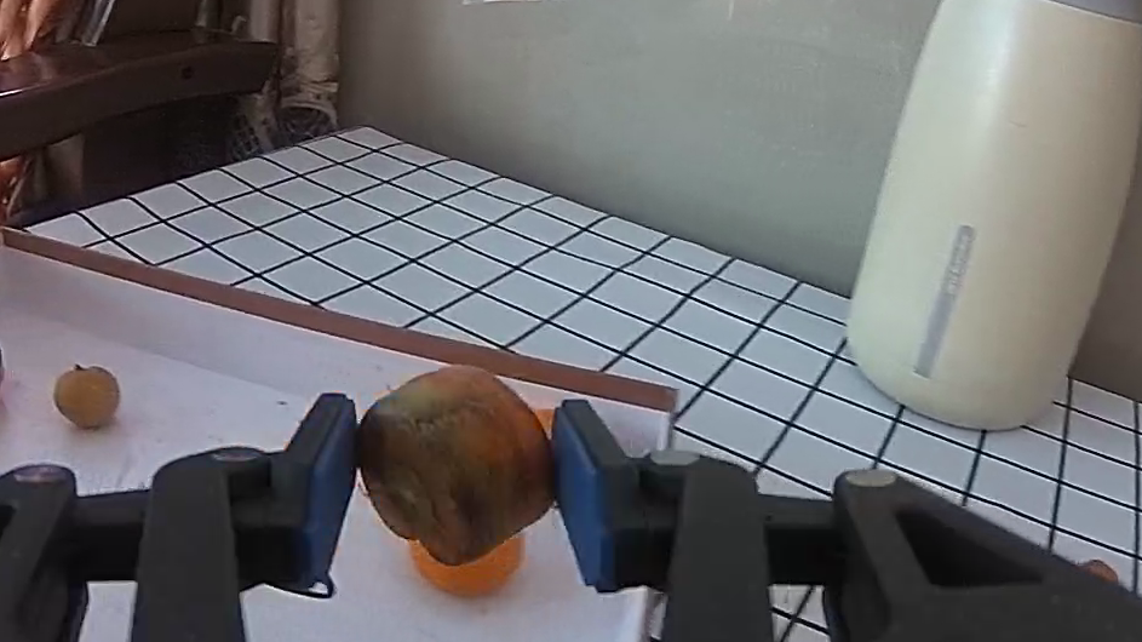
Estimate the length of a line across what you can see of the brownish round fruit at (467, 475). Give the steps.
True span: about 2.9 cm
Edges: (403, 383), (511, 538)
Span in pixels = sqrt((511 - 403)^2 + (538 - 383)^2) = 189 px
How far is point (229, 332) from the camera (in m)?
0.395
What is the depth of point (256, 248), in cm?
53.5
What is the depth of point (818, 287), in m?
0.546
